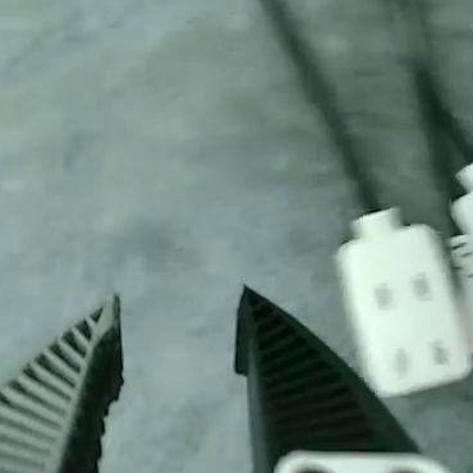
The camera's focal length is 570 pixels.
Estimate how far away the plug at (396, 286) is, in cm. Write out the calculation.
True size: about 6.0 cm
Endpoints: (376, 212), (425, 388)
Size in pixels = sqrt((425 - 376)^2 + (388 - 212)^2) = 183 px
Depth = focal length * true size / size in pixels = 570 * 6.0 / 183 = 18.7 cm
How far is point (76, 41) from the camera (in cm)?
22.8
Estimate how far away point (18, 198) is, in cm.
23.1
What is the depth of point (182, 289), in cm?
22.2
